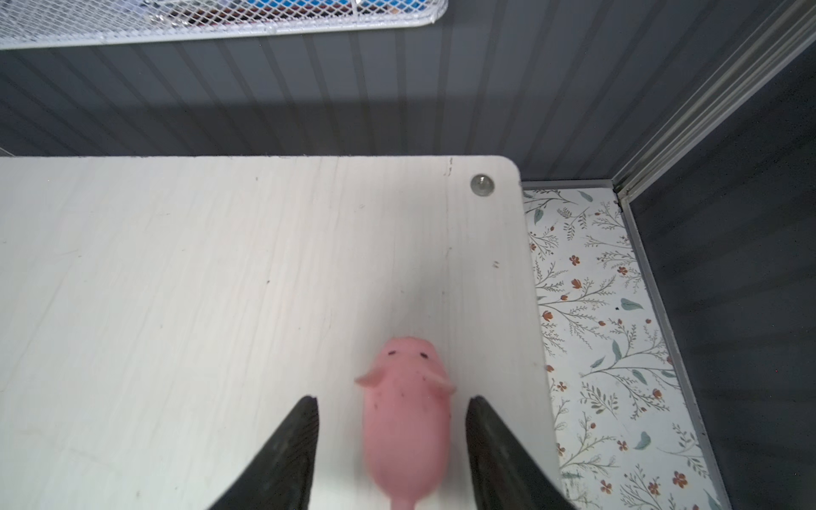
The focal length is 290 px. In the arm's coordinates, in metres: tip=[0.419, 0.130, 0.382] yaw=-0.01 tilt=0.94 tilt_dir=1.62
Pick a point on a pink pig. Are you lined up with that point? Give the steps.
Pink pig: at (409, 388)
Where the gripper would land if lowered straight down: (390, 411)
Offset right in the image ≈ 0.007 m
Offset up in the image ≈ 0.006 m
Image right, in the arm's axes = (cos(yaw), sin(yaw)) = (cos(-0.01), sin(-0.01)) = (1.000, -0.010)
Image up, in the arm's axes = (-sin(yaw), cos(yaw)) = (0.010, 1.000)
Move = offset right × image right + offset up × image up = 0.007 × (1.000, -0.010) + 0.006 × (0.010, 1.000) = (0.007, 0.006) m
New position = tip + move = (0.419, 0.130) + (0.007, 0.006) = (0.426, 0.136) m
Distance to move = √(0.007² + 0.006²) = 0.009 m
Lined up (within 0.02 m)? 0.009 < 0.02, so yes
